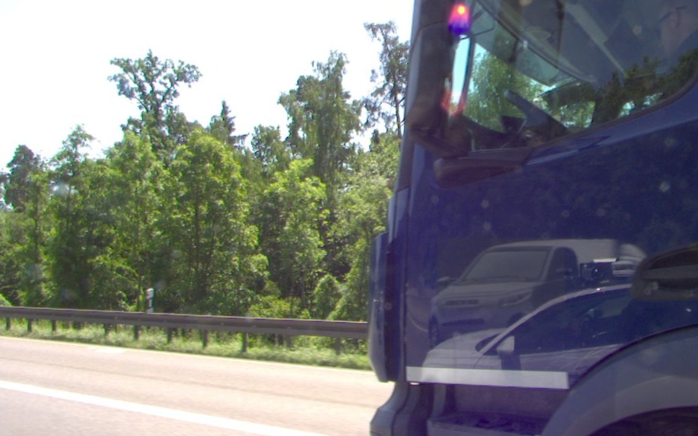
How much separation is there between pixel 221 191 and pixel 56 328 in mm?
14335

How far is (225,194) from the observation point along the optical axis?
103ft

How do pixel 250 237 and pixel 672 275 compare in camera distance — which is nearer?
pixel 672 275

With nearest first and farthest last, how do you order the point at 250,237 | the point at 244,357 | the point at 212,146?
the point at 244,357
the point at 212,146
the point at 250,237

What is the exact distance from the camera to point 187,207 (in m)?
32.4

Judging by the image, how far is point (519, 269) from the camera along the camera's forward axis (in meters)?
1.88

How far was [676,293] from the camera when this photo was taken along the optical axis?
1.53 m

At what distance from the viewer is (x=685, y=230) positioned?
154 centimetres

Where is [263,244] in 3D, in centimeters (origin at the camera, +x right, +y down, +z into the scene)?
(-526, 170, 3983)

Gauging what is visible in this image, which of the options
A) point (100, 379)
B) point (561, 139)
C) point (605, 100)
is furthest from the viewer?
point (100, 379)

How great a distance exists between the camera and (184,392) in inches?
342

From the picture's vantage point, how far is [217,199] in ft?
102

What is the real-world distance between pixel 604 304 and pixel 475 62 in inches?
29.4

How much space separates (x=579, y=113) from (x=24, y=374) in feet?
35.9

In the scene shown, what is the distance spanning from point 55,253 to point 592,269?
39.8 m

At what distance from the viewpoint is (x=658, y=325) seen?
154 cm

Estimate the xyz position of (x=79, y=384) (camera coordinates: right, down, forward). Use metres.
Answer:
(-3.93, 2.40, 9.47)

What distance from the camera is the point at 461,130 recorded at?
5.76 feet

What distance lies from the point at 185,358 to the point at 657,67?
472 inches

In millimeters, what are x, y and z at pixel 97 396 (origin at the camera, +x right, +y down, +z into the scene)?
(-3308, 2304, 8477)

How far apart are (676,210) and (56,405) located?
8.08 m

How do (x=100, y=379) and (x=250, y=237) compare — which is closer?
(x=100, y=379)

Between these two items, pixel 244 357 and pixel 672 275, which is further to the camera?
pixel 244 357
